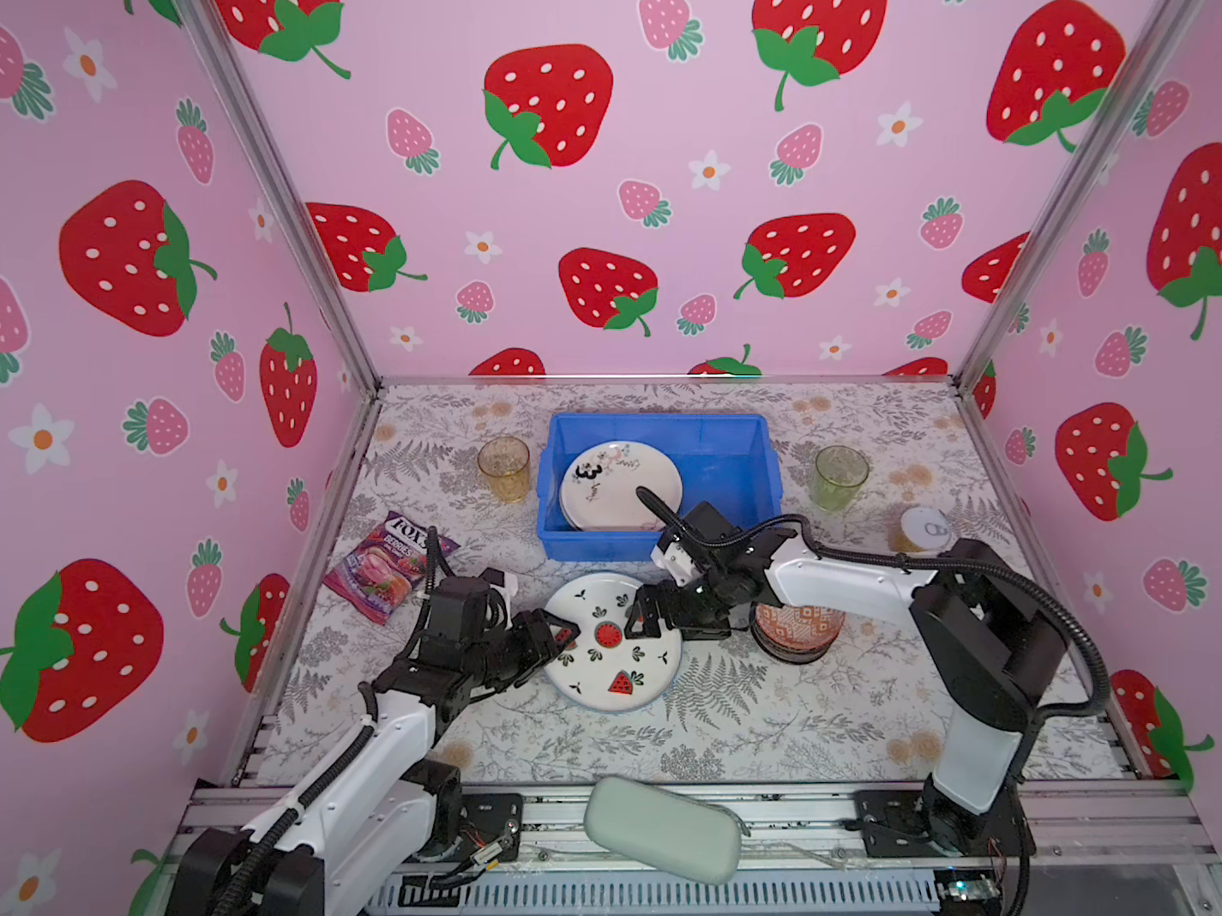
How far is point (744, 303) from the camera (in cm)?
114.3
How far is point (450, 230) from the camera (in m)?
1.038
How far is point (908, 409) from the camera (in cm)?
119.7
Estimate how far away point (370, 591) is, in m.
0.938
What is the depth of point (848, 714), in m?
0.845
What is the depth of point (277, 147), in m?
0.909
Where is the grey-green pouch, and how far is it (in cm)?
(653, 823), 73.3 cm
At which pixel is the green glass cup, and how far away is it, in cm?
(834, 487), 98.6 cm
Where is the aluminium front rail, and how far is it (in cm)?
(779, 822), 77.3 cm
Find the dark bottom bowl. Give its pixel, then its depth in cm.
(786, 654), 81.6 cm
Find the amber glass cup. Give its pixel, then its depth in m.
(507, 472), 0.977 m
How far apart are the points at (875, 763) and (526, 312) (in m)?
0.906
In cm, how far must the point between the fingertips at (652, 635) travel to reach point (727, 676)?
12.1
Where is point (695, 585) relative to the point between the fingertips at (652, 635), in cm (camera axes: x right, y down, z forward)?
5.2, -8.9, -8.4
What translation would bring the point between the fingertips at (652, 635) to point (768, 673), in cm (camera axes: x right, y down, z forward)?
16.4, 5.5, 0.3
